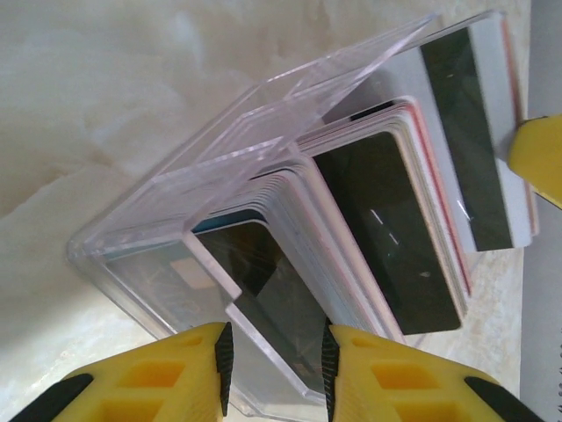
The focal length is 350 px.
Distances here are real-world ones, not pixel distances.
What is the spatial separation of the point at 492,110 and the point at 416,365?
0.081 m

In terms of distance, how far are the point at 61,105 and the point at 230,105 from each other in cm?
5.7

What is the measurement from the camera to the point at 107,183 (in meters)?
0.105

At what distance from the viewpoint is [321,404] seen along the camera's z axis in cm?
11.6

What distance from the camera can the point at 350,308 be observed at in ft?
0.309

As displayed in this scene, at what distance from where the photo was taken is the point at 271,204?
0.074 metres

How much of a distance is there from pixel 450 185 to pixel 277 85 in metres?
0.079

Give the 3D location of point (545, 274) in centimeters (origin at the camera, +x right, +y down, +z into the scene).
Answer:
(35.3, 7.9, 44.6)

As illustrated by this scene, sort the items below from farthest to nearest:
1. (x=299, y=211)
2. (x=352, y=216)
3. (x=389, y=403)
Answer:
(x=352, y=216), (x=299, y=211), (x=389, y=403)

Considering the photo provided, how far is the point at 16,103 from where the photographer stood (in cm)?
8.9

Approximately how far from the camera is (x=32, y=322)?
95 millimetres

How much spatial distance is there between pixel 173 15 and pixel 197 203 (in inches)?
2.88

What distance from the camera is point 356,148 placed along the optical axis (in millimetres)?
89

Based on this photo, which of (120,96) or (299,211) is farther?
(120,96)

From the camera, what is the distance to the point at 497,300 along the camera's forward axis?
1.235 ft

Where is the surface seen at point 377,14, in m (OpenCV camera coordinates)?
(0.057, -0.111, 0.191)

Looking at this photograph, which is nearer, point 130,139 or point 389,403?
point 389,403
